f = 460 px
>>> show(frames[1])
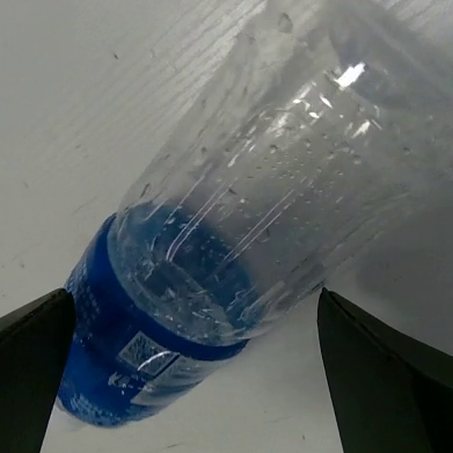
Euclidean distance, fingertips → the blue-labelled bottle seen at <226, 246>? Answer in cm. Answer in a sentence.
The blue-labelled bottle seen at <226, 246> is 2.2 cm away.
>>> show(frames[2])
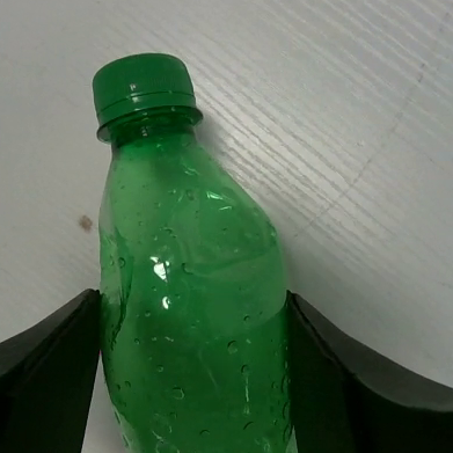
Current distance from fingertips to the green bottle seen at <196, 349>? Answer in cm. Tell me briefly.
3.4 cm.
